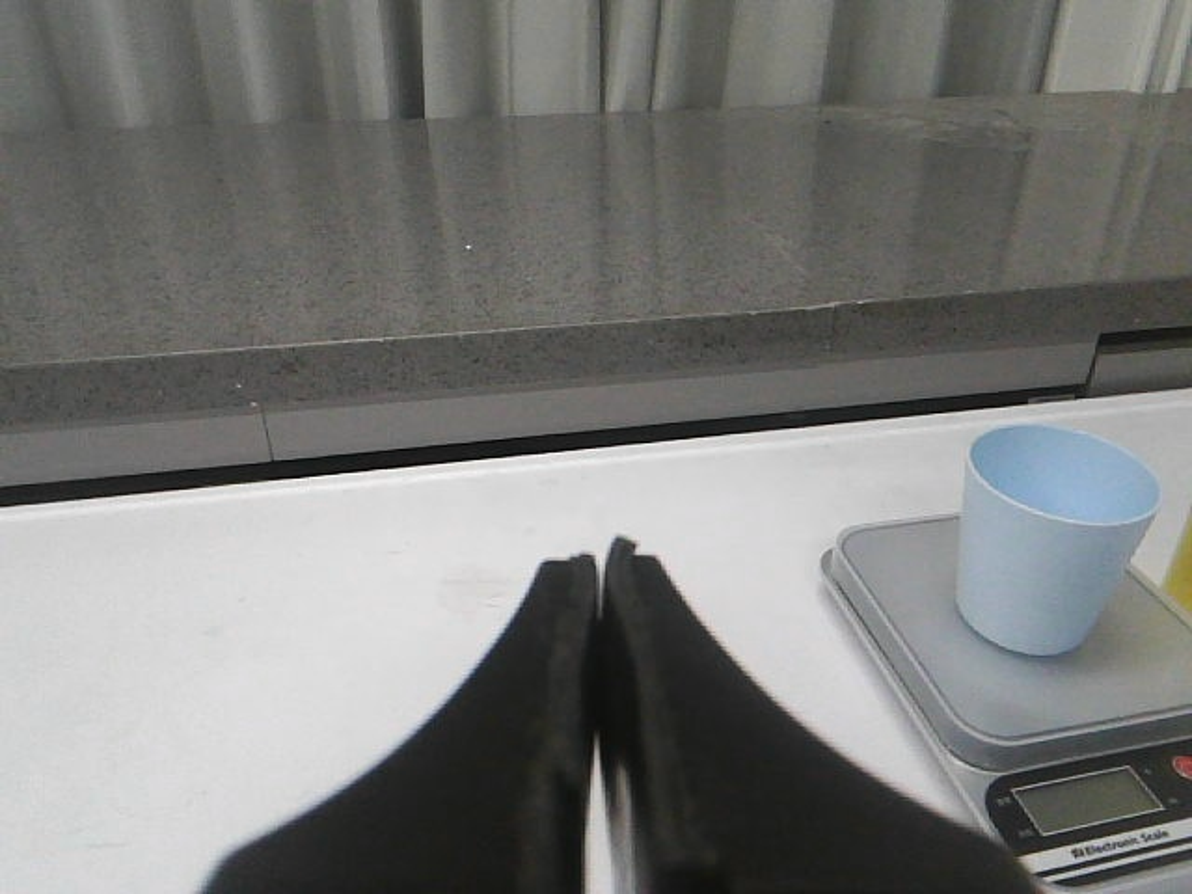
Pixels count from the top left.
Prompt: Work out how long the cup seen at (1077,501) is.
A) 10.0 centimetres
B) 6.7 centimetres
Response: A)

